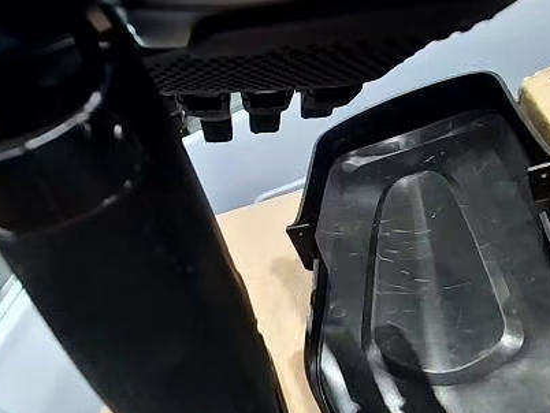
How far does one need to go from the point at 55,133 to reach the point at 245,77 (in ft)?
0.11

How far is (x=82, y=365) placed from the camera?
60 mm

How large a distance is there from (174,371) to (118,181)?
32 mm

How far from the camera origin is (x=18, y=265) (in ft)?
0.17

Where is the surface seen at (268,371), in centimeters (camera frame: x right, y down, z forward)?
(-0.1, 3.2, 7.9)

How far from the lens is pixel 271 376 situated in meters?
0.08

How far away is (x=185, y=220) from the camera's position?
59 millimetres

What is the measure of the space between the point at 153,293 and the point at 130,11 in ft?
0.12

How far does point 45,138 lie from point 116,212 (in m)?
0.01

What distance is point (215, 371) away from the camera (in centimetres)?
6.5

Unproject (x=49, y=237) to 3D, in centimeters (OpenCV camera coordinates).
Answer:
(-2.9, 0.4, 4.9)

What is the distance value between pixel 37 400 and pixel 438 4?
0.956 feet

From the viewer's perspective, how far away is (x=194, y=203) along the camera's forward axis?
6.1 centimetres

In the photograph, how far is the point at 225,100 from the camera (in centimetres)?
12.0

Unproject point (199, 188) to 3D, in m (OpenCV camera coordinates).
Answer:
(-0.012, -0.003, 0.065)

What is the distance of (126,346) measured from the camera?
58mm

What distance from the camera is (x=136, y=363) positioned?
59 mm
